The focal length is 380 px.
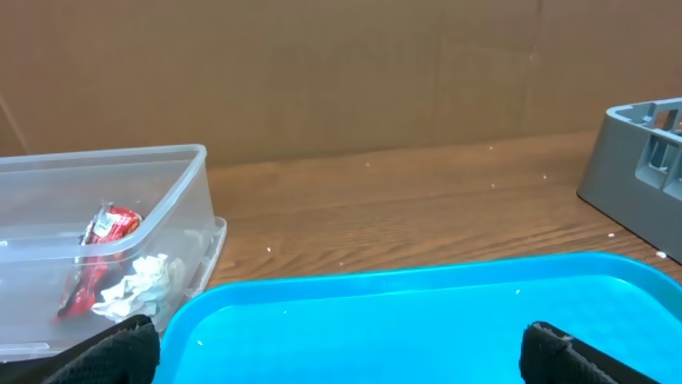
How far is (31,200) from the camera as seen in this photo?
432 mm

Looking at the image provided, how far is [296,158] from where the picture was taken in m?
0.622

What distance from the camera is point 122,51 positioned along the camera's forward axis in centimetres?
52.9

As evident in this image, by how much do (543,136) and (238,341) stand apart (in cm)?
57.3

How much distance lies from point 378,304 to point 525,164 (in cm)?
34.8

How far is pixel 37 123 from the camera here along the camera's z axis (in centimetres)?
56.5

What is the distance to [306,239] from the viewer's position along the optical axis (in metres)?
0.422

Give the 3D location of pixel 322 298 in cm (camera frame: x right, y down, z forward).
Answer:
(-1.6, 9.5, 34.0)

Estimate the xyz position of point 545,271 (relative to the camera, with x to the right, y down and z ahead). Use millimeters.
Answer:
(185, 72, 343)

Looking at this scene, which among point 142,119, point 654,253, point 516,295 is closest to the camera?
point 516,295

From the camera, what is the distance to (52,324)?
0.294 metres

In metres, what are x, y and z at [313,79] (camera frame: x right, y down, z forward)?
(-0.041, -0.165, 0.566)

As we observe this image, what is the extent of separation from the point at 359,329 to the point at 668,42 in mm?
657

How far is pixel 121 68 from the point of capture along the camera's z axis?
21.22 inches

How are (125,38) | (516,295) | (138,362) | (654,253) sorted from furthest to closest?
1. (125,38)
2. (654,253)
3. (516,295)
4. (138,362)

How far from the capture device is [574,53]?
0.580 metres

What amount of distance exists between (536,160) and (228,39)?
47.1cm

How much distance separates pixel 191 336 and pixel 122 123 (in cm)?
40.3

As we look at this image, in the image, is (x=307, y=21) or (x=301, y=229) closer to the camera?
(x=301, y=229)

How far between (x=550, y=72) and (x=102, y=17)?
2.123 feet

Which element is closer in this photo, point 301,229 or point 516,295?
point 516,295

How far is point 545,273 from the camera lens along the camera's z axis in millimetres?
343

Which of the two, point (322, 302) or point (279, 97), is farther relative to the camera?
point (279, 97)
